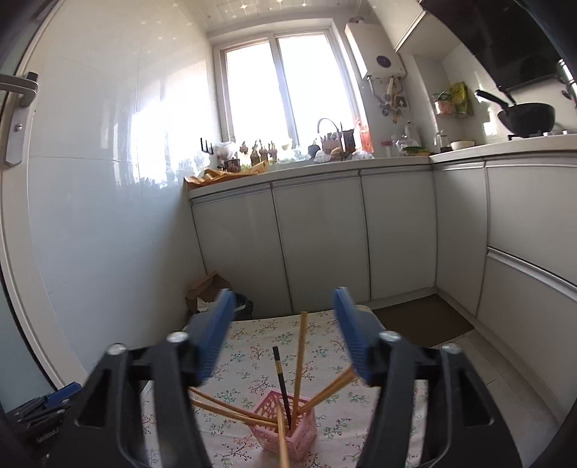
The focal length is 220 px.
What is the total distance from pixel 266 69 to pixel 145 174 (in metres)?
1.453

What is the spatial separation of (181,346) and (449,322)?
3.822 feet

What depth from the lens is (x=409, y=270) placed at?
101.4 centimetres

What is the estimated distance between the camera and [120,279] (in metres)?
0.505

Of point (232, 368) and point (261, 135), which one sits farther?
point (261, 135)

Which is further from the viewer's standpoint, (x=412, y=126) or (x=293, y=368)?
(x=412, y=126)

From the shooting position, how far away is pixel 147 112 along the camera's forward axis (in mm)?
654

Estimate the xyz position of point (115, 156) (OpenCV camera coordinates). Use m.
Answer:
(-0.527, -0.257, 0.506)

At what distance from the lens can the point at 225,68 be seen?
1461 millimetres

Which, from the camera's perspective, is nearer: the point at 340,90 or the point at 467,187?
the point at 467,187

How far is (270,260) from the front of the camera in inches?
40.70

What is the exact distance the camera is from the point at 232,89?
1507mm

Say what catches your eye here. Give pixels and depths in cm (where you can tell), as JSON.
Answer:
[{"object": "black wok", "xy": [526, 115]}, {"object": "floral tablecloth", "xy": [252, 341], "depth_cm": 54.8}, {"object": "pink perforated holder", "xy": [288, 428]}, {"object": "dark mat", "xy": [422, 320], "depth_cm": 89.9}]

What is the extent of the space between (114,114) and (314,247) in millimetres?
976

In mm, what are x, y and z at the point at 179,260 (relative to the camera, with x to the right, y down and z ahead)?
(-440, 91, 849)

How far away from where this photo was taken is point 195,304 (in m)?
0.839

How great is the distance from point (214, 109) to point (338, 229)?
1.332 metres

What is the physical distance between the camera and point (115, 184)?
51.4 cm
